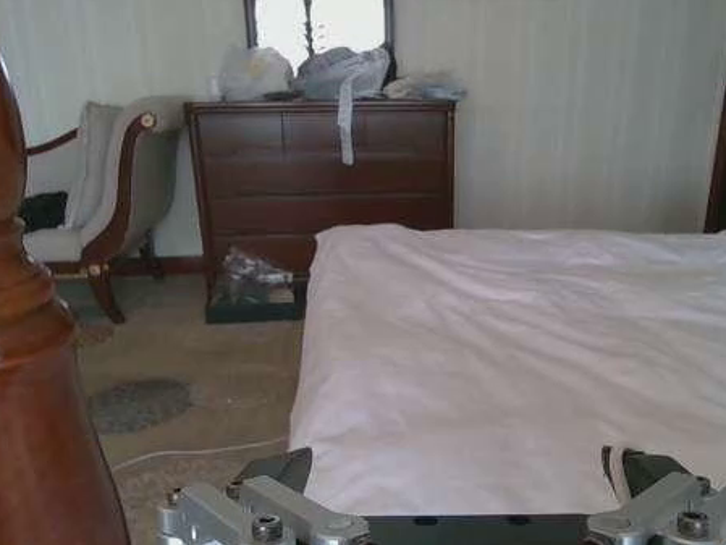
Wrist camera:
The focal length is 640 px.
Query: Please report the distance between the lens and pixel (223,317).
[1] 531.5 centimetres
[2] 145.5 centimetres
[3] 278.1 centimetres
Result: 3
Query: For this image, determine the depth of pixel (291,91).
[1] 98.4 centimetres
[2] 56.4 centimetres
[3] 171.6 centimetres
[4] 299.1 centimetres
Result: 4
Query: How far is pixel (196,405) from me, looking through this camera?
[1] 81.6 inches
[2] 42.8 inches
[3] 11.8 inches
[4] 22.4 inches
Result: 1
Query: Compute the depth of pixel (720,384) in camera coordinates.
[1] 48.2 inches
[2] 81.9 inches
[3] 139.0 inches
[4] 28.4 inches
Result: 4
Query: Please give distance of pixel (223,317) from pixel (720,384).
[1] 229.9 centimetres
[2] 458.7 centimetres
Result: 1
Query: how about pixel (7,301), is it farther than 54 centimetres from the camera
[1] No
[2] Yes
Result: 1
